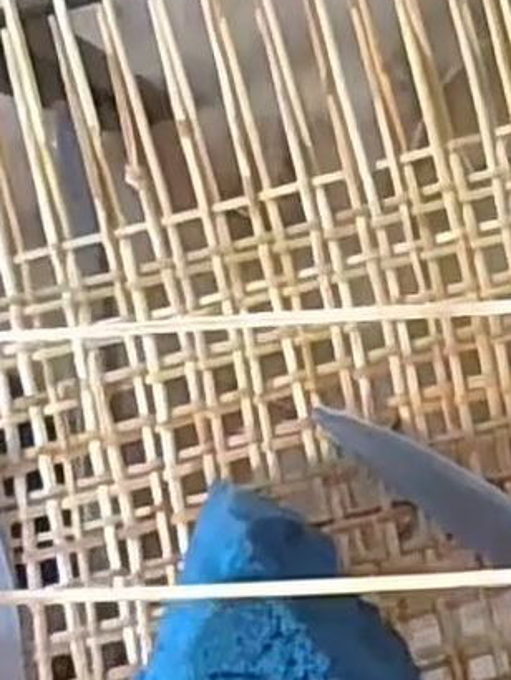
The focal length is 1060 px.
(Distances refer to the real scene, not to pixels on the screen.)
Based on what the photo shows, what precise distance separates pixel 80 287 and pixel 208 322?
0.137 feet

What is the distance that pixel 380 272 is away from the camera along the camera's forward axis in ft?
1.078

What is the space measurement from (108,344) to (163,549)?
0.065m

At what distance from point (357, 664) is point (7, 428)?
0.424 feet

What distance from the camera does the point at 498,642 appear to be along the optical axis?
326mm

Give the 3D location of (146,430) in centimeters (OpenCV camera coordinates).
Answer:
(-3.3, 2.7, 33.7)

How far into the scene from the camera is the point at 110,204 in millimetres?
338

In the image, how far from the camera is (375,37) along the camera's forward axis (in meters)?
0.328

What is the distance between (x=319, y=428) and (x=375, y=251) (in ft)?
0.190

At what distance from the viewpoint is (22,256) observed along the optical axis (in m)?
0.340

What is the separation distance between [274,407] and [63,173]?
0.099m

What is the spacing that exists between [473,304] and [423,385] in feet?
0.097

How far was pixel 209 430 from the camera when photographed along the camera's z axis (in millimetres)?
335

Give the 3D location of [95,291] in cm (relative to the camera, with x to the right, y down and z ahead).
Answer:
(-5.0, -1.6, 33.9)

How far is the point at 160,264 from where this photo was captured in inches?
13.21

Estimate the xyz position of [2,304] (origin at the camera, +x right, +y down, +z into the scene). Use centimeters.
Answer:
(-7.8, -1.2, 34.1)

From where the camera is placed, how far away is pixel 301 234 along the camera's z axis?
1.086ft

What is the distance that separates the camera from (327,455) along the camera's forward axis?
13.04 inches
